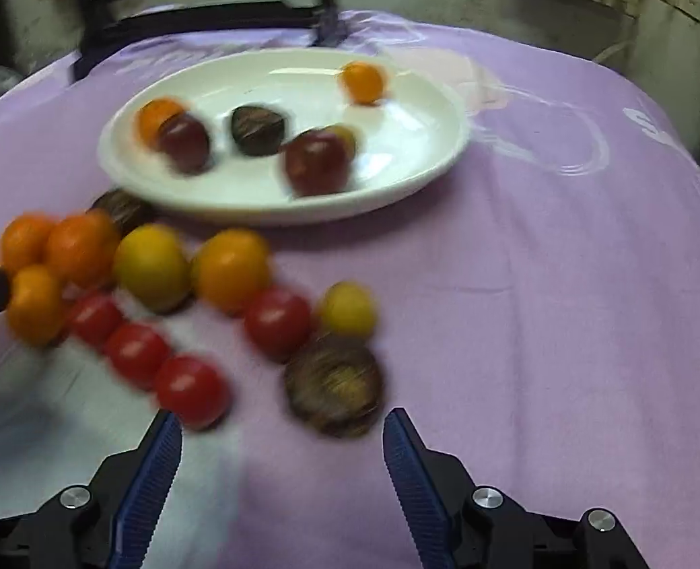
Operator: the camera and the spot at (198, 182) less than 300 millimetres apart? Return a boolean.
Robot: true
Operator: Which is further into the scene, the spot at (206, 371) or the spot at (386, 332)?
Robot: the spot at (386, 332)
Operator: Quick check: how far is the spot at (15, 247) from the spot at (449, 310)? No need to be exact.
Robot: around 227 millimetres
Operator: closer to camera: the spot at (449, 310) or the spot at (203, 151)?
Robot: the spot at (449, 310)
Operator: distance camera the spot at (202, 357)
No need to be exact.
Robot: around 147 millimetres
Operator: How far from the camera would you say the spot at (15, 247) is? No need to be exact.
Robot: around 166 millimetres
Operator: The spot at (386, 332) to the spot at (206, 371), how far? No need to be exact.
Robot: around 82 millimetres
